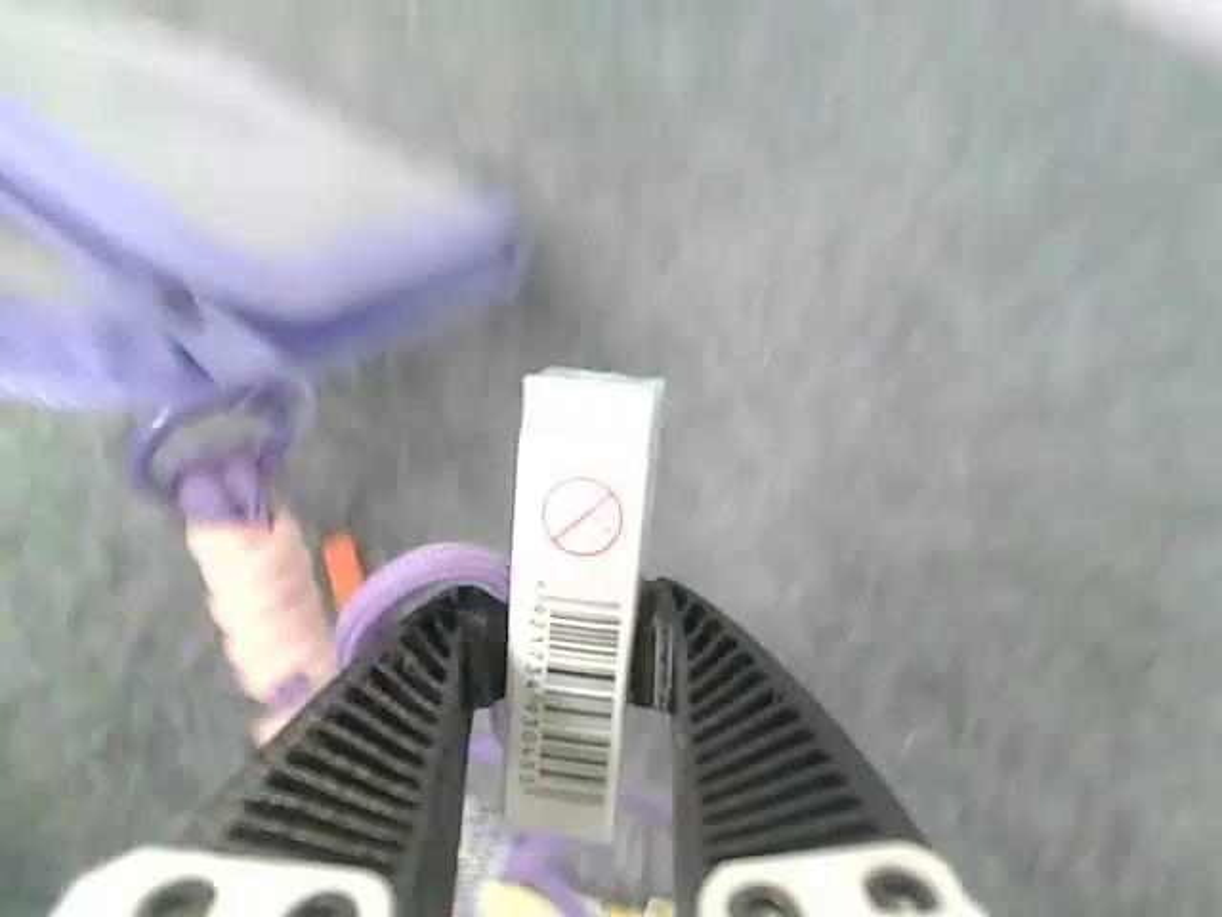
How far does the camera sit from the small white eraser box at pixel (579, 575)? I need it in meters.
Roughly 0.113 meters from the viewpoint.

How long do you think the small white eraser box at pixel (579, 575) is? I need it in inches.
It measures roughly 2.6 inches.

